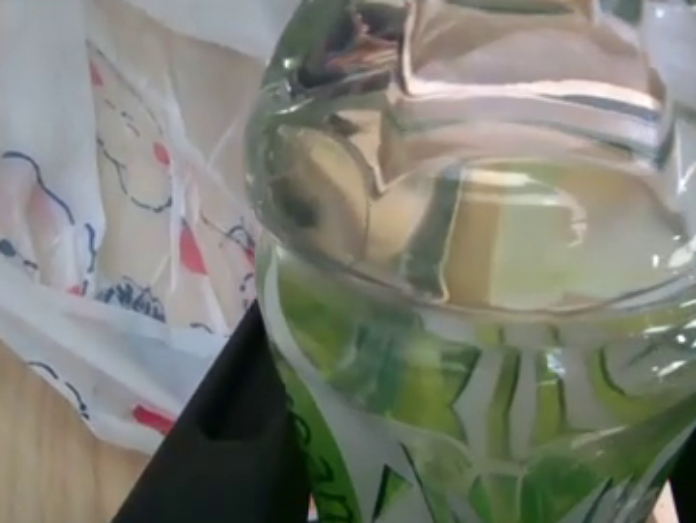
the spot at [29, 41] range from camera: 281 mm
further back: the spot at [24, 454] or the spot at [53, 51]: the spot at [53, 51]
closer one (the spot at [172, 153], the spot at [14, 383]): the spot at [14, 383]
the spot at [130, 265] distance from viewpoint: 288 mm
the spot at [130, 321] distance from viewpoint: 254 mm
the spot at [130, 265] to the spot at [29, 41] dist: 99 mm
